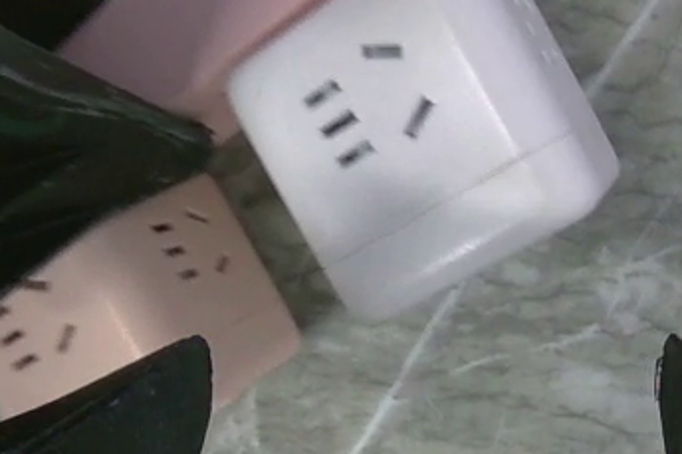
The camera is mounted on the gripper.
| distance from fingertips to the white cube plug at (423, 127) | 4 centimetres |
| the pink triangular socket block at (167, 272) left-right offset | left 6 centimetres |
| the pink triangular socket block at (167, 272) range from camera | 19 centimetres |
